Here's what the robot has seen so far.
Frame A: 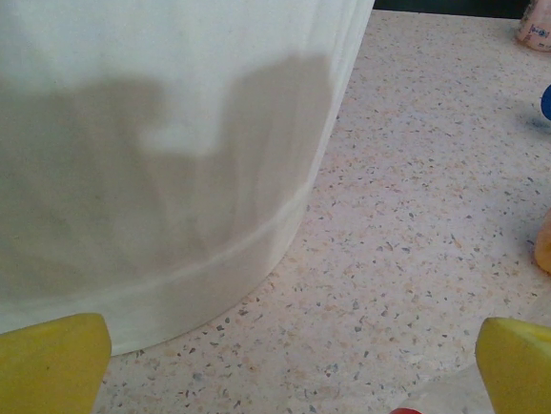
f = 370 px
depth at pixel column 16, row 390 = 7 centimetres.
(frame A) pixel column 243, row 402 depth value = 15 centimetres.
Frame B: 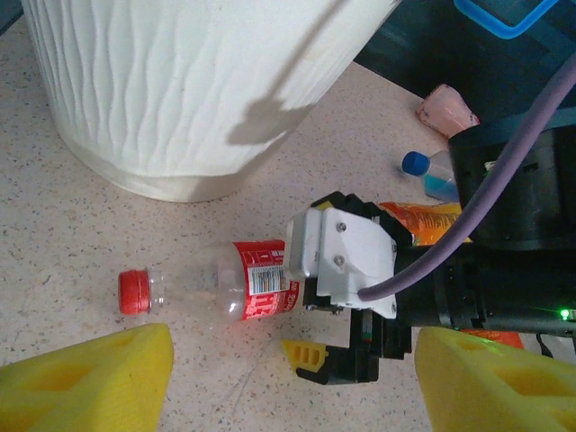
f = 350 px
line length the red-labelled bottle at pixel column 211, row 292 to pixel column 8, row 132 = 22 centimetres.
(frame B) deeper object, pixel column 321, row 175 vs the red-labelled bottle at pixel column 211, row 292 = Pixel column 321, row 175.
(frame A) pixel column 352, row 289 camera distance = 18 centimetres.
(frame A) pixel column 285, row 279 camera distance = 18 centimetres.
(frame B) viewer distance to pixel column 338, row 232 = 20 centimetres.
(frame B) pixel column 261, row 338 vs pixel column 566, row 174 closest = Pixel column 566, row 174.
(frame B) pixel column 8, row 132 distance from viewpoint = 29 centimetres.
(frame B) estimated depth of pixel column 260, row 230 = 35 centimetres.
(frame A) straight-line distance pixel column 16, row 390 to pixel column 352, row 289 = 14 centimetres.
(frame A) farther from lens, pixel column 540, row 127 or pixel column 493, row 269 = Pixel column 540, row 127.
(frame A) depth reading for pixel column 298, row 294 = 18 centimetres.
